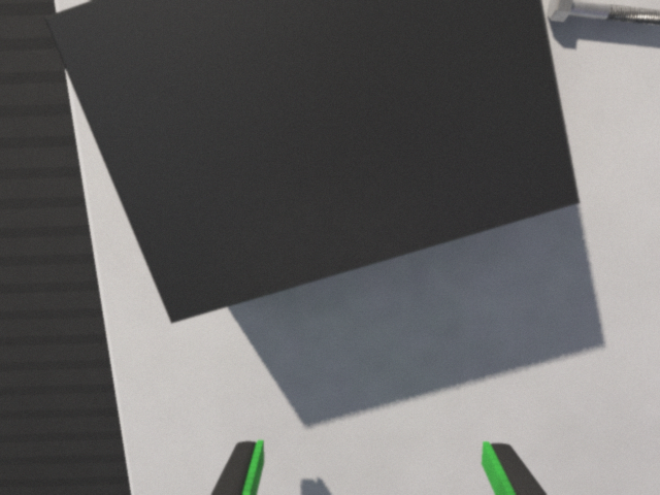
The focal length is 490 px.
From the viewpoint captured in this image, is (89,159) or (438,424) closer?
(89,159)

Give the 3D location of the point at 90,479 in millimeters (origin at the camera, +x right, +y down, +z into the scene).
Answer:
(-553, 534, 1129)

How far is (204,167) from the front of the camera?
4.31 inches

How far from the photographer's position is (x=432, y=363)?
0.162 metres

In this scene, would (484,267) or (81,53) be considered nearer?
(81,53)

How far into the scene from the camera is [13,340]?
104.6 centimetres

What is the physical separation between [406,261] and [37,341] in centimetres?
112.1

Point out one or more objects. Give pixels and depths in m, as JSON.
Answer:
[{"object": "box", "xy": [314, 132], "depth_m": 0.107}, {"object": "bolt", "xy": [601, 11], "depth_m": 0.132}]

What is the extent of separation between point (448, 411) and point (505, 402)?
0.020m

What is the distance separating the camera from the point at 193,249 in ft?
0.374

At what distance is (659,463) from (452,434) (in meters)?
0.074

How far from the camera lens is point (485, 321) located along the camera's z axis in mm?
158

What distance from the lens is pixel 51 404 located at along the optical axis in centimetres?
108.3

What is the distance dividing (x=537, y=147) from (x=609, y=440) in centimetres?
11.9

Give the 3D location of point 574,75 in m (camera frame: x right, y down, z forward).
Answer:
(0.070, -0.049, 0.140)

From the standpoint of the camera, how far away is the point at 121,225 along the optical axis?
0.151 metres

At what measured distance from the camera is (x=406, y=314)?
0.158 m

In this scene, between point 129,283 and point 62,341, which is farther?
point 62,341
